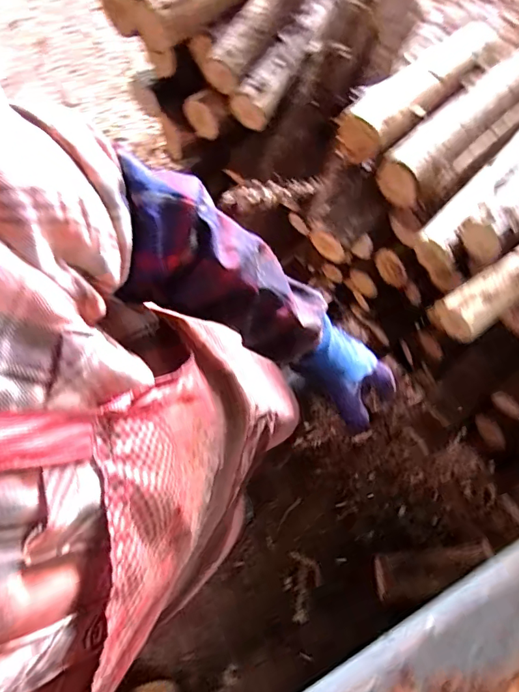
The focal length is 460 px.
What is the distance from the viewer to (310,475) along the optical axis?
1.338 meters

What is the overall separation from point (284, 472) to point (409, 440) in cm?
37.2

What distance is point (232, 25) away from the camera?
0.813 m

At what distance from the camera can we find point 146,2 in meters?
0.747

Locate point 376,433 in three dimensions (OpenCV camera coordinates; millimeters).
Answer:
(334, 250, 1316)

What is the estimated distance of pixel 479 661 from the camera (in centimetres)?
41.3

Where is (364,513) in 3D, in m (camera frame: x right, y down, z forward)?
(0.298, 0.471, 1.302)

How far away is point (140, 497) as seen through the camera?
0.780 feet

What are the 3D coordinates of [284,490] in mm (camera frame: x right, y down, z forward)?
(75, 415, 1345)

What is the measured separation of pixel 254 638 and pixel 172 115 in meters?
1.346

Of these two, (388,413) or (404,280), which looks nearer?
(404,280)

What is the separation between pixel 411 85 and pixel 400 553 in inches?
44.75

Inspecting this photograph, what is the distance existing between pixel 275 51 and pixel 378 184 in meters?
0.327

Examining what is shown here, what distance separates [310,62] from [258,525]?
1.149 meters

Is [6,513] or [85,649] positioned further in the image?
[85,649]

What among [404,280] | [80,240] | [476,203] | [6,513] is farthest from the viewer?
[404,280]

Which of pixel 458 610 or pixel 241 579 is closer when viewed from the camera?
pixel 458 610

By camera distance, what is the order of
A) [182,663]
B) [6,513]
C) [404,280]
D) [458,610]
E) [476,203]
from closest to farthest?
[6,513], [458,610], [476,203], [404,280], [182,663]

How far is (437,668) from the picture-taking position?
0.415 meters

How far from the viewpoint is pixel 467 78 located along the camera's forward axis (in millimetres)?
901

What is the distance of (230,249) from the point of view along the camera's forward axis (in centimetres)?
38.3

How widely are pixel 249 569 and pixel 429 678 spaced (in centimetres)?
96.8

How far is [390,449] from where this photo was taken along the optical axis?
131.2cm
